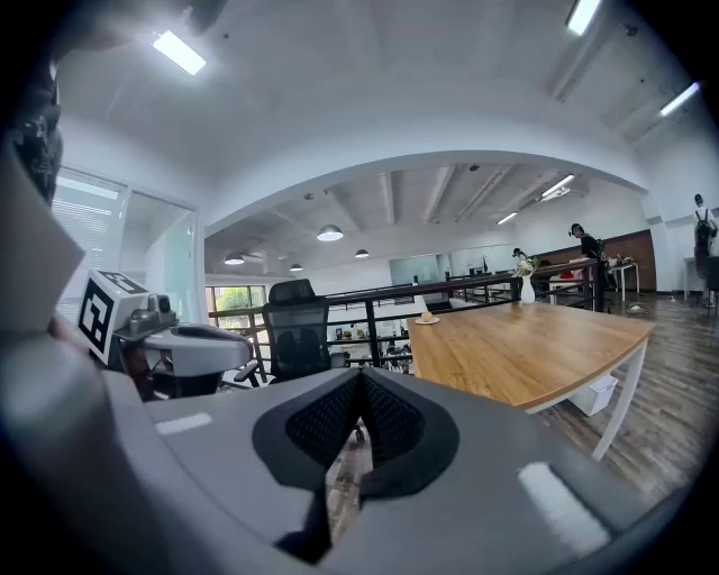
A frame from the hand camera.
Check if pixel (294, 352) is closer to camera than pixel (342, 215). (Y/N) Y
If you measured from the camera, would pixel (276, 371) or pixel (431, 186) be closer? pixel (276, 371)
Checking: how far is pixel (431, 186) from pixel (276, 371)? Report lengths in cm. 553
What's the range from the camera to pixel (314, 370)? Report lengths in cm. 114
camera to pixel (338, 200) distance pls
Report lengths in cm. 454
